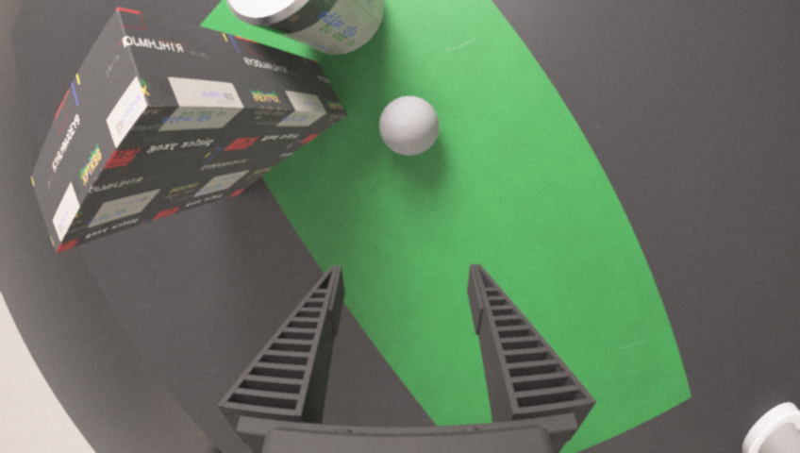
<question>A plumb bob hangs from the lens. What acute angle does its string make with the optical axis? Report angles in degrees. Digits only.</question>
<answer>20</answer>
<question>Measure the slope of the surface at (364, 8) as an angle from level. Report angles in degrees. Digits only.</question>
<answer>90</answer>
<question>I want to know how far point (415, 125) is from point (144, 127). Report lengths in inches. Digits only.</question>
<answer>7</answer>
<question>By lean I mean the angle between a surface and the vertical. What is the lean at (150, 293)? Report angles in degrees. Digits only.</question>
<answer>90</answer>
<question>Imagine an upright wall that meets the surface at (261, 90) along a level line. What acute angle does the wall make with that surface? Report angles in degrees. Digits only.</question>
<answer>0</answer>
